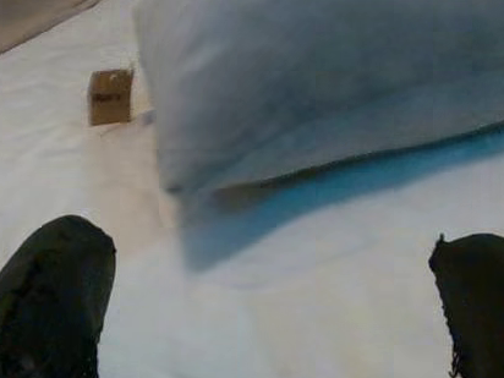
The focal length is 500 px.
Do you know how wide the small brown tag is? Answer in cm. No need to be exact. Roughly 4 cm.
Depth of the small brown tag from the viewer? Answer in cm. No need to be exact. Looks like 44 cm.
